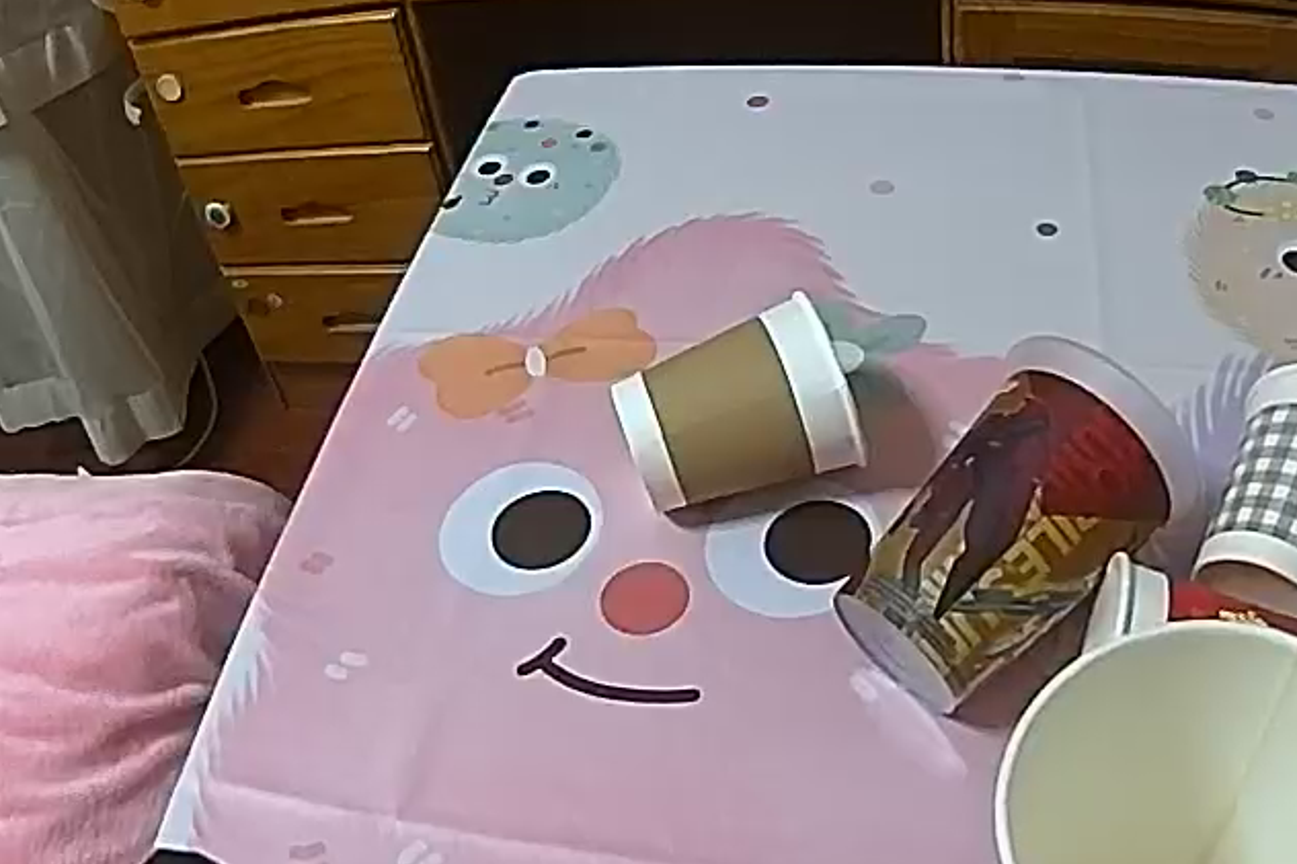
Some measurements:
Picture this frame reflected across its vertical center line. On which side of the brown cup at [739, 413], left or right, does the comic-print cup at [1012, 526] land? left
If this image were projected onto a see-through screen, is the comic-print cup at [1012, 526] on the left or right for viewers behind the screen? left
